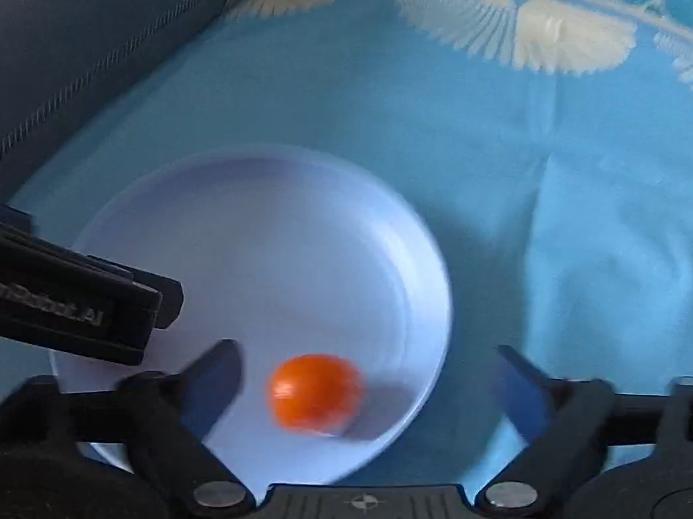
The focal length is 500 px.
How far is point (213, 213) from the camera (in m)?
0.270
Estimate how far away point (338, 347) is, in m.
0.225
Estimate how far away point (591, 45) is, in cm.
42.0
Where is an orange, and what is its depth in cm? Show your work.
Location: (313, 392)
Edges: (267, 386), (361, 398)
Span in the image = √((361 − 267)² + (398 − 386)²) = 95 px
True span ≈ 3.7 cm
Depth = focal length × true span ÷ span in the image = 500 × 3.7 ÷ 95 = 19.5 cm
